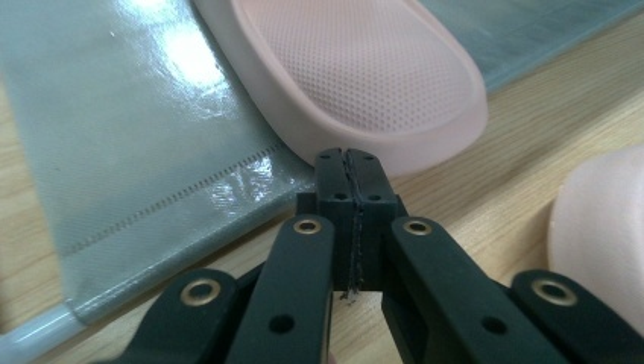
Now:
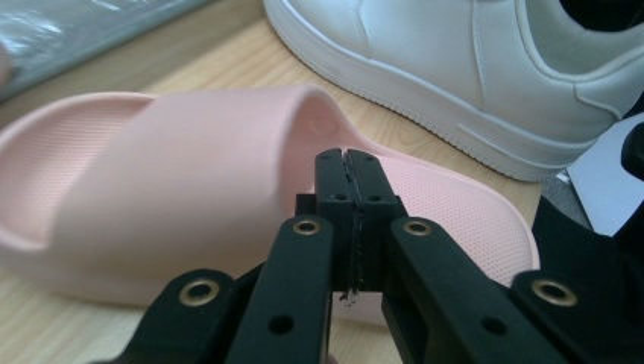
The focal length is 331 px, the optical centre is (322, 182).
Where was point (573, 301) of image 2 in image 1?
on the gripper
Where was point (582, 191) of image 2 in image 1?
out of view
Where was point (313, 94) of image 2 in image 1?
out of view
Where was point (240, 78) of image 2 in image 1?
out of view
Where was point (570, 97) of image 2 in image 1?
out of view
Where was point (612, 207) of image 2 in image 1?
out of view
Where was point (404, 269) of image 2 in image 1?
on the gripper
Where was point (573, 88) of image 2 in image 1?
out of view
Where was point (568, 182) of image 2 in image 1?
out of view
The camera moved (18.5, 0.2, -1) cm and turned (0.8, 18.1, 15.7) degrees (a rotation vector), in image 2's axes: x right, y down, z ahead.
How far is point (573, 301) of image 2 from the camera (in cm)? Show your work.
In image 1: it moves with the camera, so can't triangulate
Depth by eye ≈ 5.7 cm
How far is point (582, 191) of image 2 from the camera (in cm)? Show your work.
In image 1: out of view, so can't triangulate
Depth by eye ≈ 106.5 cm
